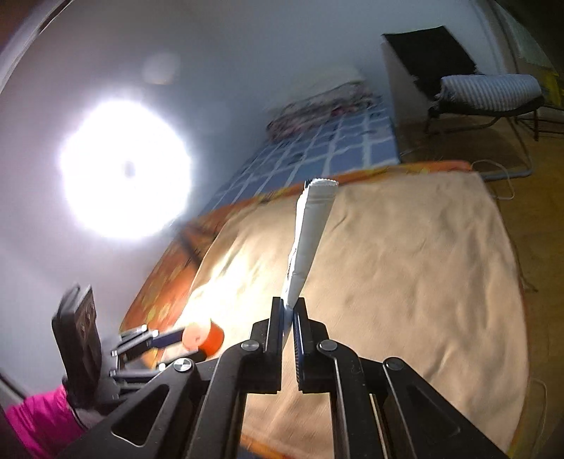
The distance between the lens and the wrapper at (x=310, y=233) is 9.3 cm.
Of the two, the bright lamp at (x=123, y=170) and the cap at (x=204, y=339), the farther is the bright lamp.
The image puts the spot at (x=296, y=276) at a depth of 10.2 cm.
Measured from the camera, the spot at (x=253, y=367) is 7.2 cm away.
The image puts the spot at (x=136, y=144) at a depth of 34.6 cm.
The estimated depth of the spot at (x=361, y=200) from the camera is 43.2 cm.
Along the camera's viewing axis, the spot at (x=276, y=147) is 125.5 cm out.
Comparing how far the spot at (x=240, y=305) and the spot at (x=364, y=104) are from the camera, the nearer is the spot at (x=240, y=305).
